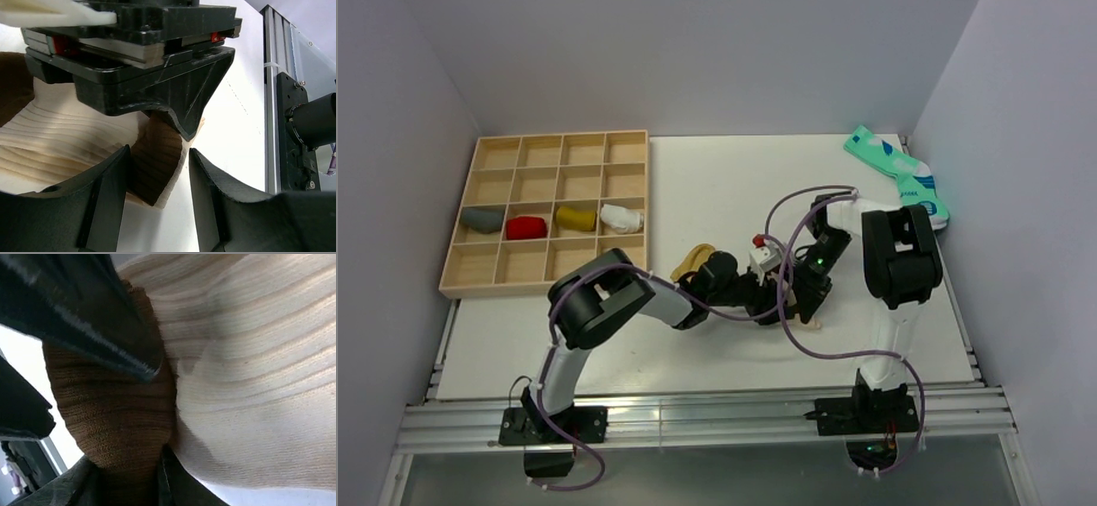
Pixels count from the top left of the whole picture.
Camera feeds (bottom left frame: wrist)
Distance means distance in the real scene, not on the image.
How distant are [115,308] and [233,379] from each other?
45mm

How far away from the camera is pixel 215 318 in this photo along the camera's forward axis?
0.11m

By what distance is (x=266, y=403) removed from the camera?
11.0 cm

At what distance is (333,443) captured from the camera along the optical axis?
0.10 metres

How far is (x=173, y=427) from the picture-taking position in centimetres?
12.8

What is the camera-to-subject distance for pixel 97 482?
0.09 m

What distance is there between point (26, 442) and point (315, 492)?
0.777 feet

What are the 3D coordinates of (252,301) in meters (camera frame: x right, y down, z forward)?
(0.023, -0.021, 0.100)

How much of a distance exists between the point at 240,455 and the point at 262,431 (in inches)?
0.49

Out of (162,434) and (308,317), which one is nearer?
(308,317)

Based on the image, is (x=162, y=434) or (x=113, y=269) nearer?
(x=113, y=269)

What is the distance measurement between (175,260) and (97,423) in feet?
0.19

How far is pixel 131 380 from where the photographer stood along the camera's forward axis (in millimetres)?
114

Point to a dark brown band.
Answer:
(115, 413)

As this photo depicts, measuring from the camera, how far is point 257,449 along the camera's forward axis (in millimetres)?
118

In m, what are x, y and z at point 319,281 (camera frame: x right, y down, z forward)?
(0.036, -0.023, 0.088)

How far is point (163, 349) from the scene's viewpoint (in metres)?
0.12

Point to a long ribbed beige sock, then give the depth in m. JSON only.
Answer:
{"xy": [299, 342], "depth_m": 0.096}
